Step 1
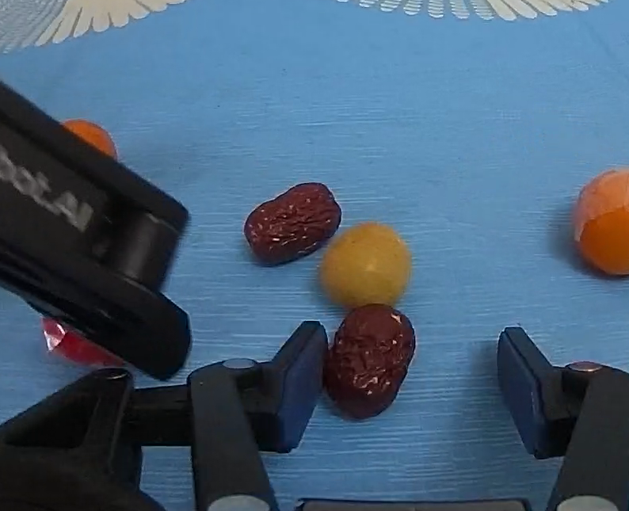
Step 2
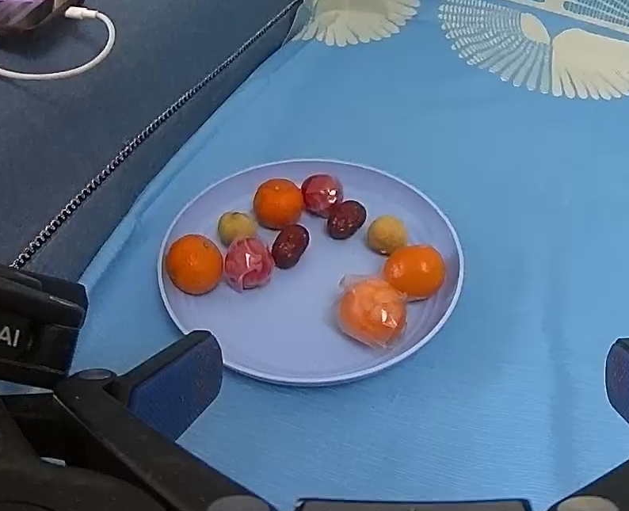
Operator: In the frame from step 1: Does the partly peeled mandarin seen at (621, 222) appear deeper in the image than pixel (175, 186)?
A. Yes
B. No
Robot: B. No
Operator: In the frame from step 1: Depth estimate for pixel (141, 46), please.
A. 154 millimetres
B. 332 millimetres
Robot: B. 332 millimetres
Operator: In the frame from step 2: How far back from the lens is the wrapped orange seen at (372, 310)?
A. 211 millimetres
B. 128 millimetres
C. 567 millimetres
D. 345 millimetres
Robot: D. 345 millimetres
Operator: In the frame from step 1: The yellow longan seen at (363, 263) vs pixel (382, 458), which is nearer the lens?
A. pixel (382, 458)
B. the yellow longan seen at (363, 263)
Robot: A. pixel (382, 458)
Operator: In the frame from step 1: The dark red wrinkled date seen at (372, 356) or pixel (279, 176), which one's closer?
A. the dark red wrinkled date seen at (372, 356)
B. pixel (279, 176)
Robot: A. the dark red wrinkled date seen at (372, 356)
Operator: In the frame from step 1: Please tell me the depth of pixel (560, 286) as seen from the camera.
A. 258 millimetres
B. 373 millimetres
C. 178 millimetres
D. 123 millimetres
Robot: C. 178 millimetres
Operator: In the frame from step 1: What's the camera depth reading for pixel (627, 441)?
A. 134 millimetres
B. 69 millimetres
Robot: B. 69 millimetres
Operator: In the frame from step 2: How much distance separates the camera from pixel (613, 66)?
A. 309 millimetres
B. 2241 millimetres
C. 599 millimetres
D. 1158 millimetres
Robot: C. 599 millimetres
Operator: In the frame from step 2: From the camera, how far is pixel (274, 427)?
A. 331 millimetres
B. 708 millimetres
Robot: A. 331 millimetres
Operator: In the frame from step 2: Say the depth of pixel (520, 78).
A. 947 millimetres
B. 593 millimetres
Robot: B. 593 millimetres
